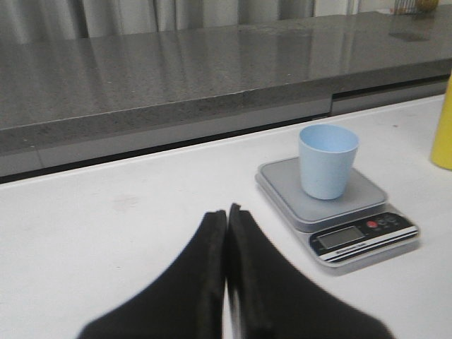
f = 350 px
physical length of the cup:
0.102 meters
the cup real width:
0.066 meters
